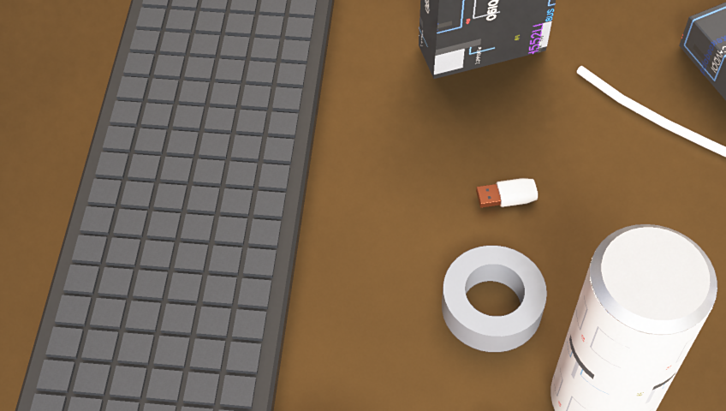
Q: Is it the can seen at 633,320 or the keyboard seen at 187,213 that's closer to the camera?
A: The can
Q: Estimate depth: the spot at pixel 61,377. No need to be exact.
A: Approx. 57 cm
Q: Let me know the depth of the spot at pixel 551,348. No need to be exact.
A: Approx. 59 cm
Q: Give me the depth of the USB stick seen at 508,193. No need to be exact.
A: Approx. 63 cm
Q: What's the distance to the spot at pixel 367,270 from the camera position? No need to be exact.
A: Approx. 62 cm
